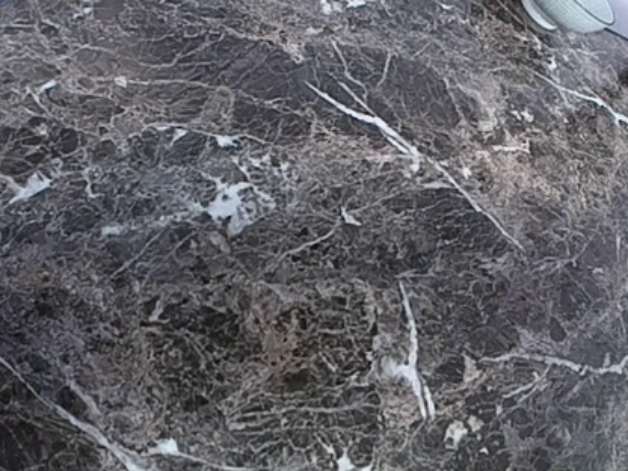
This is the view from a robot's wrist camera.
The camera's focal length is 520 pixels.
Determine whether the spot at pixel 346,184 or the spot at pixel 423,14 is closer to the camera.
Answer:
The spot at pixel 346,184.
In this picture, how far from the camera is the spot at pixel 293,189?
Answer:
26 centimeters.
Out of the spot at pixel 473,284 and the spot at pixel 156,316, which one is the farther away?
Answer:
The spot at pixel 473,284.
